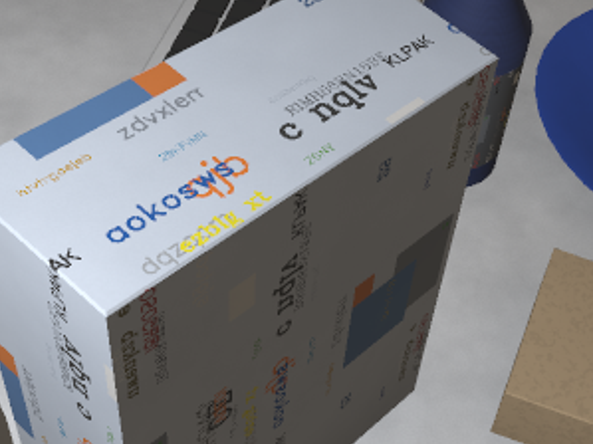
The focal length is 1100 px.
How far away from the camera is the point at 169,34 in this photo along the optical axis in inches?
25.72

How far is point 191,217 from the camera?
0.310 m

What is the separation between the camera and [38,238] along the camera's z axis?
0.302m

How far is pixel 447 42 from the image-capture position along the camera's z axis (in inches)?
14.43

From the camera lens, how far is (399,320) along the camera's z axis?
1.464 feet

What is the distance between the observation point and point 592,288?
1.712 ft

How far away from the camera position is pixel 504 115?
0.581 m
